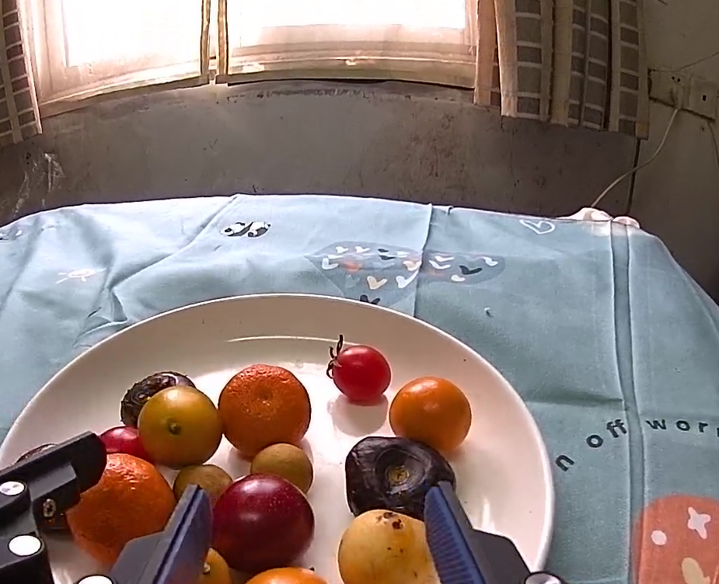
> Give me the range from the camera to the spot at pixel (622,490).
19.5 cm
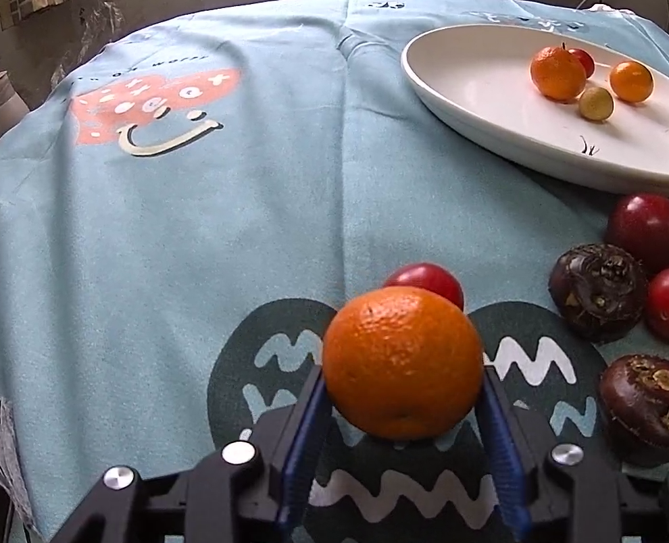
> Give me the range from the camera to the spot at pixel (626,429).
9.9 cm
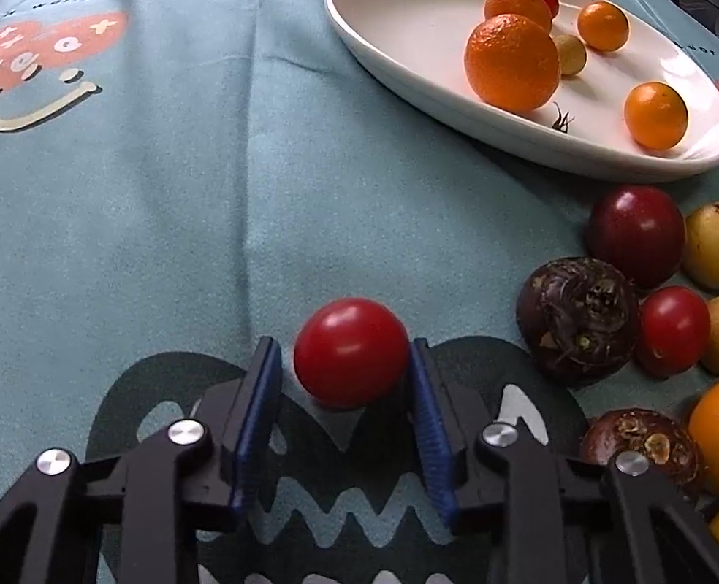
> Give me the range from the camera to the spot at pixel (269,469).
11.0 cm
